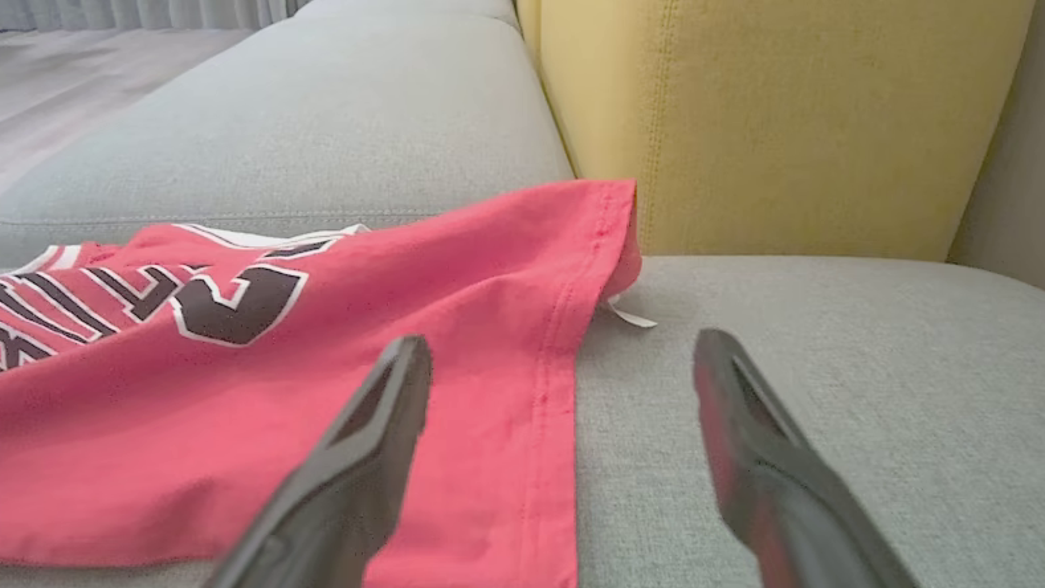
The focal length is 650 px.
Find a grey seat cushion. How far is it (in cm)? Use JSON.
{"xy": [367, 121], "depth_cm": 69.0}
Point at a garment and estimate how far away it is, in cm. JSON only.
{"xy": [60, 412], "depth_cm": 23.0}
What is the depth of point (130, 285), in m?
0.29
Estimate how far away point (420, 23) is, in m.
1.28
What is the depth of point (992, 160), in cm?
56.3
